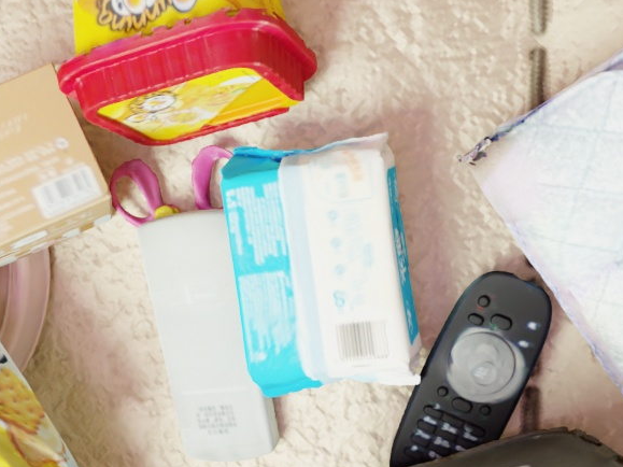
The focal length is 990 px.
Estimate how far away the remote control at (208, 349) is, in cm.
57.2
